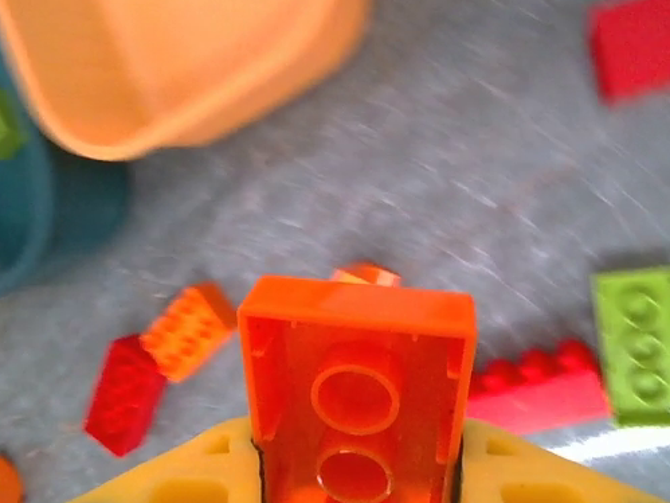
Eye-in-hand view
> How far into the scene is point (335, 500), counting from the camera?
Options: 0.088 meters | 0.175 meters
0.088 meters
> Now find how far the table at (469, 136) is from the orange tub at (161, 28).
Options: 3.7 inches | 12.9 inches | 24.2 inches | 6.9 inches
6.9 inches
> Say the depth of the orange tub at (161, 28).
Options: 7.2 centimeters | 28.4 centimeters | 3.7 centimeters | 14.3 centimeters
28.4 centimeters
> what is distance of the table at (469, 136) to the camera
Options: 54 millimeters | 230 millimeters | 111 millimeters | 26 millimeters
230 millimeters
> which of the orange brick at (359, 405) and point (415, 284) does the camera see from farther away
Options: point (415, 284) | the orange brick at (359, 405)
point (415, 284)
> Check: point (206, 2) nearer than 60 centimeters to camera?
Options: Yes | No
Yes
